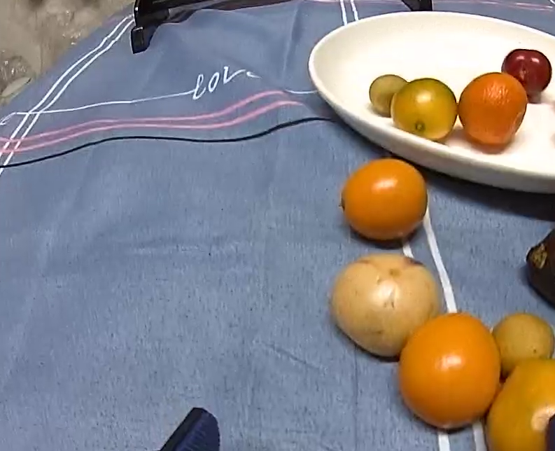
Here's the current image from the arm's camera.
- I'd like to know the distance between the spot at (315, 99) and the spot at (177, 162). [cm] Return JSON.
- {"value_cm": 10.1}
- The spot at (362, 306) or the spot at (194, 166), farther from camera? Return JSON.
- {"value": "spot at (194, 166)"}
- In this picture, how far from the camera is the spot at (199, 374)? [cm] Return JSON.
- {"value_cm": 15.9}
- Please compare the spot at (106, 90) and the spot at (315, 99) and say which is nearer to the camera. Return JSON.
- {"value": "spot at (315, 99)"}
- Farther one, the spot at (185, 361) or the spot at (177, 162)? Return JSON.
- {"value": "spot at (177, 162)"}
